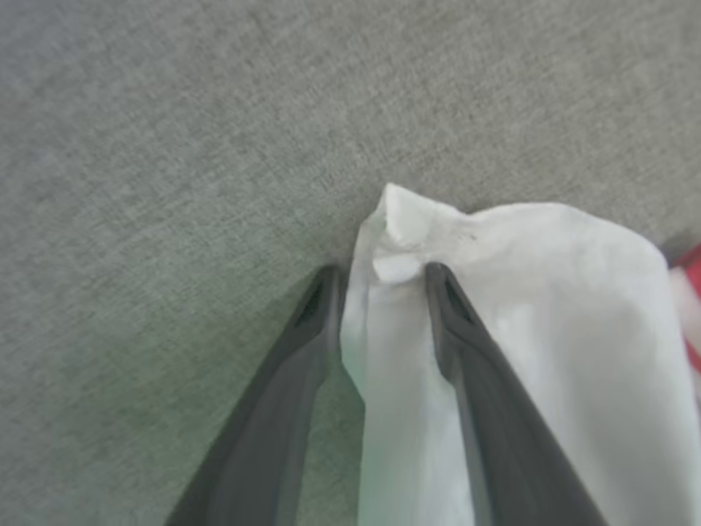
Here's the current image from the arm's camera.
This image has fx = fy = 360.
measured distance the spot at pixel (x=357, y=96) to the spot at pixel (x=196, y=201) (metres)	0.042
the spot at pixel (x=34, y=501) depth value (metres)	0.100
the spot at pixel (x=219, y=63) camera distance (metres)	0.072
